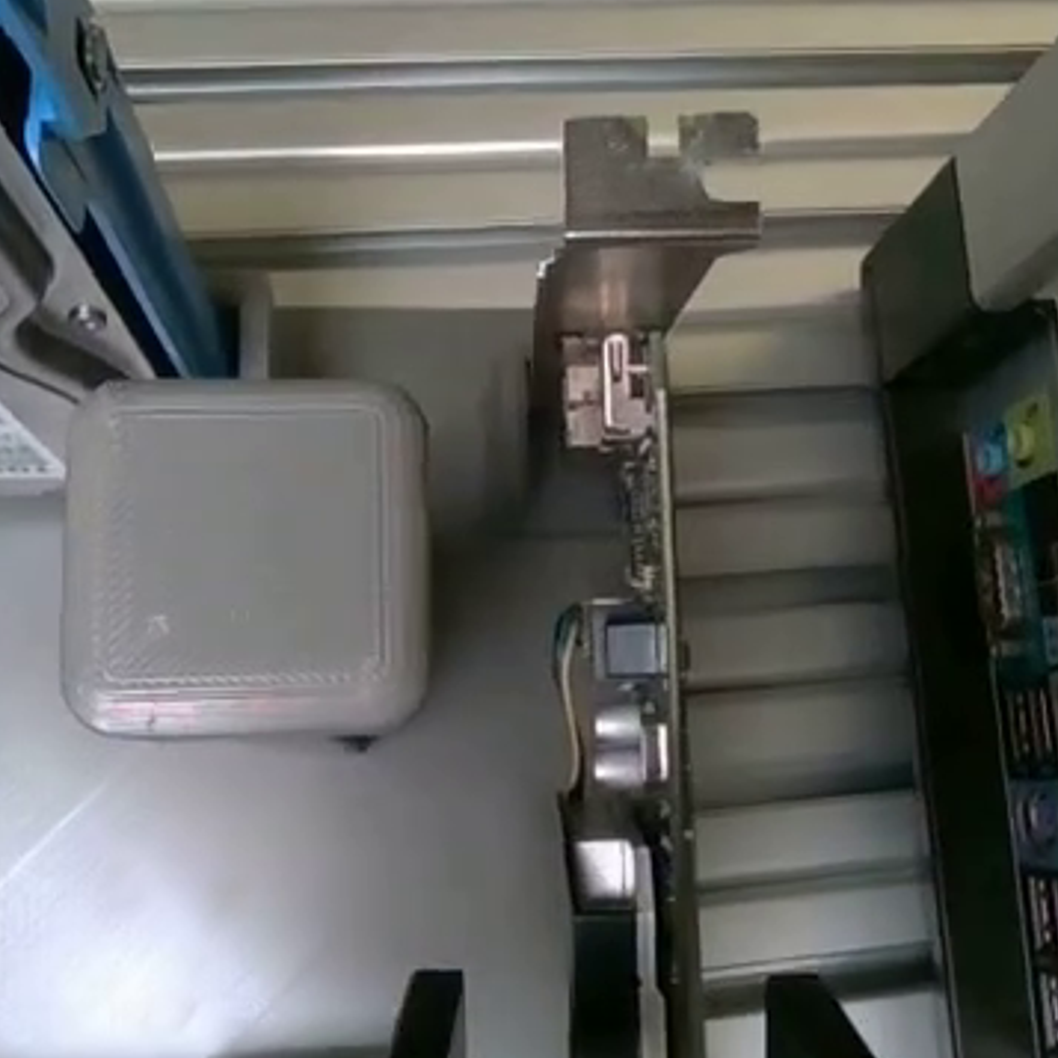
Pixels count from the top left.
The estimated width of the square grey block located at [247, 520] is 0.028 m.
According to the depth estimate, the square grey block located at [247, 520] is 0.092 m from the camera.
